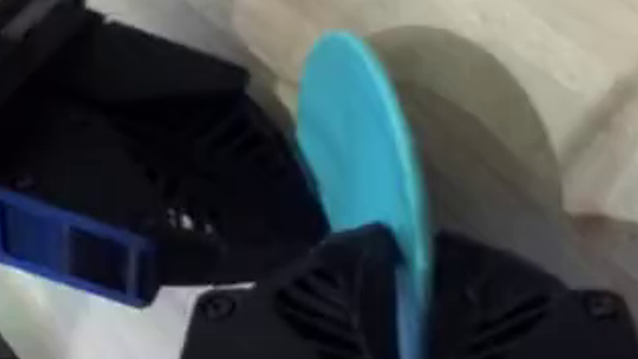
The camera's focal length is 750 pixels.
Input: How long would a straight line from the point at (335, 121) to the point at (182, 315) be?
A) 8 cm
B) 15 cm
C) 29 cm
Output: B
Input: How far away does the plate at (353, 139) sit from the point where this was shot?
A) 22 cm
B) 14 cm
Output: A
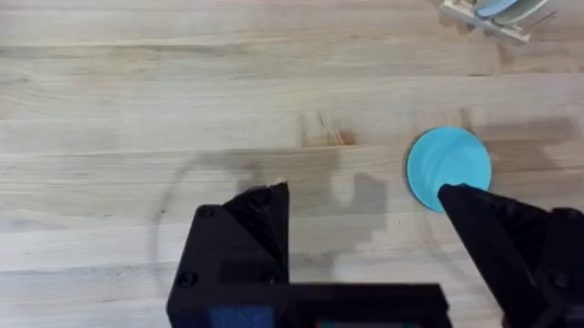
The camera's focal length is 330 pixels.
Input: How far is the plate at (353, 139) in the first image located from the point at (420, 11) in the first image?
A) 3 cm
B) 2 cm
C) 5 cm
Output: C
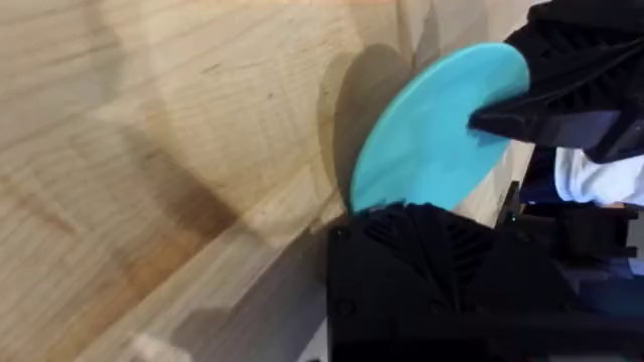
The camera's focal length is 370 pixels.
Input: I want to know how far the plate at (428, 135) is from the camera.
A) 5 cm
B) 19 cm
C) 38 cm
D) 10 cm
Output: B
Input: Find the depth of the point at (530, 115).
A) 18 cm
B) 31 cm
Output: A
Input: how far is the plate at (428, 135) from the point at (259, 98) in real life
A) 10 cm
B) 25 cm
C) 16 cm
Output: A
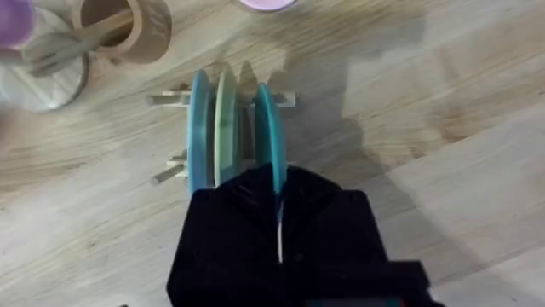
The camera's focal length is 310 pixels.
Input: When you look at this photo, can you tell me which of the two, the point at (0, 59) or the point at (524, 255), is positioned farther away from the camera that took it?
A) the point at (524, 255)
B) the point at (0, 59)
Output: A
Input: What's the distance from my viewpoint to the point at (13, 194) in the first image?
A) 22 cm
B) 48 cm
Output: A
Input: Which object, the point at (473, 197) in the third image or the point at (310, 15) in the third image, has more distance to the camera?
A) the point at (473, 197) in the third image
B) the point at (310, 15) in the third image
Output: A
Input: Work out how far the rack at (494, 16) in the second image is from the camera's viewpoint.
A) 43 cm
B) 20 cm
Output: A
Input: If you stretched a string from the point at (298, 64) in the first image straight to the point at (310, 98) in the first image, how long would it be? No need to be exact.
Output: 3 cm
